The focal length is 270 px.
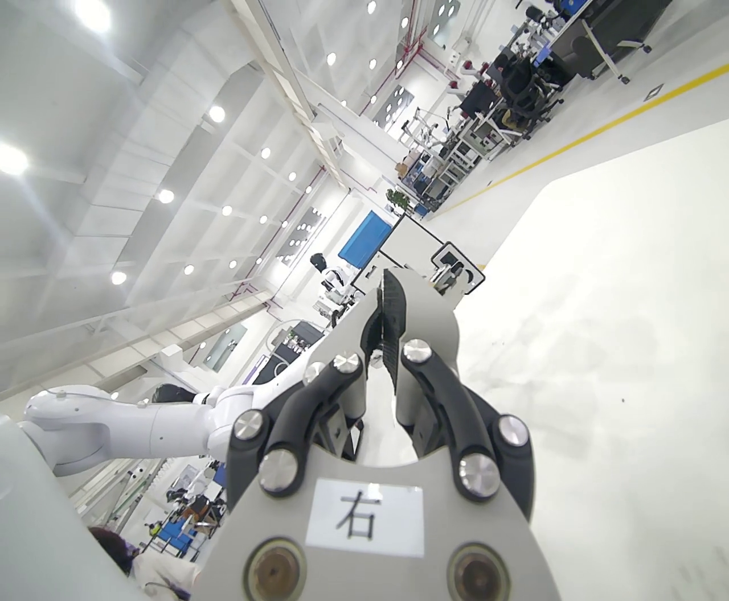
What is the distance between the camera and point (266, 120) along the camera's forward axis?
13.322ft

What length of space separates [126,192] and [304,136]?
3206 mm

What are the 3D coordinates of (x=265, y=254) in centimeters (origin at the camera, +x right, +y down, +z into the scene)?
(-229.3, -68.5, 628.7)

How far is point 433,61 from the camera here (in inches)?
211.85

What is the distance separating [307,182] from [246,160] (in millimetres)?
2006

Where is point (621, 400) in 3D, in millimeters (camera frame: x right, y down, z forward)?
(204, 94, 205)

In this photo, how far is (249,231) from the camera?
5.463 m

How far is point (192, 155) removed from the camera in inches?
130.92

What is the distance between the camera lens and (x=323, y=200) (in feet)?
20.187

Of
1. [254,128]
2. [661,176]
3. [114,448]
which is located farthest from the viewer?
[254,128]

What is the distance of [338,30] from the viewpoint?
385.1cm

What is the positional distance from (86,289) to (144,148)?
189.1cm

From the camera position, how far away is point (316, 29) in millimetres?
3519

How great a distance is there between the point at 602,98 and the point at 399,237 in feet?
8.031

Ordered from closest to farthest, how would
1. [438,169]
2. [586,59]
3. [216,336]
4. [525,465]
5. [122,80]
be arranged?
[525,465]
[122,80]
[586,59]
[438,169]
[216,336]

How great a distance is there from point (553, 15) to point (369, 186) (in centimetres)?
380.4

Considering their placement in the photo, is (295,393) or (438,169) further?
(438,169)

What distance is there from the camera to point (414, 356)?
8.5 cm

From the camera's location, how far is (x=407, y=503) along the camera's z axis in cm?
5.7

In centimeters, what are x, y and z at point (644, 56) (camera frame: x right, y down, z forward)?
(241.6, -197.0, 208.8)

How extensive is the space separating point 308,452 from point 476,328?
1.539ft

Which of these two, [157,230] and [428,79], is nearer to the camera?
[157,230]

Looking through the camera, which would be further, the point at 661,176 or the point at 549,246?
the point at 549,246
